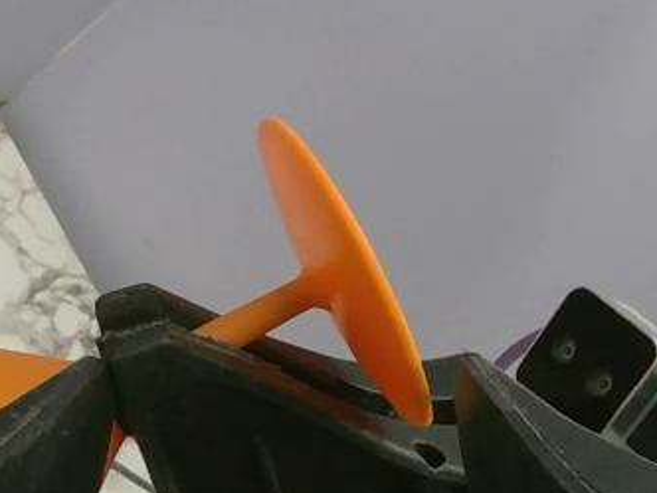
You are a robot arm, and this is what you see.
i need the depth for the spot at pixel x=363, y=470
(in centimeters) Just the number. 18.1
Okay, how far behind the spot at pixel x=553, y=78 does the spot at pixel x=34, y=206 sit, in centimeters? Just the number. 16.4
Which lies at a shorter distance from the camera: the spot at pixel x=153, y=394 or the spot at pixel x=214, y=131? spot at pixel x=153, y=394
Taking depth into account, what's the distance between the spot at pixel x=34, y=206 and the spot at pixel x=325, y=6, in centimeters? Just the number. 42.0
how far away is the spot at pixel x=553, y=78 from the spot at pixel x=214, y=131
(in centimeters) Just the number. 38.4
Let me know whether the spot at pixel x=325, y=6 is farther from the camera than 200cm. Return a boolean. false
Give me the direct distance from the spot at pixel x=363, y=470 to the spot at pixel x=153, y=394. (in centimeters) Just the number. 5.6
